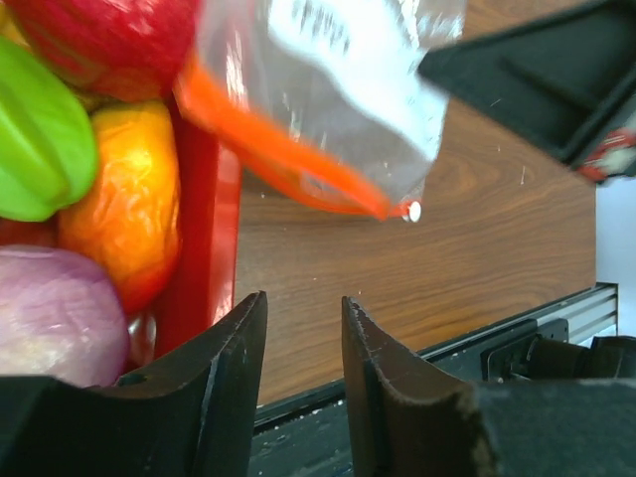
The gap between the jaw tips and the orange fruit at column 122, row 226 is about 9.7cm.
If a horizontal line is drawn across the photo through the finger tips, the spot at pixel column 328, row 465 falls below it.
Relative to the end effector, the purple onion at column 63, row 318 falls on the left.
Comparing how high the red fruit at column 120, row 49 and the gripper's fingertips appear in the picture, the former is higher.
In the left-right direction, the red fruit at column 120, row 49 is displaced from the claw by 6.8cm to the left.
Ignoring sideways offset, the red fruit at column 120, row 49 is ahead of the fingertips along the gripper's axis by 7.0cm.
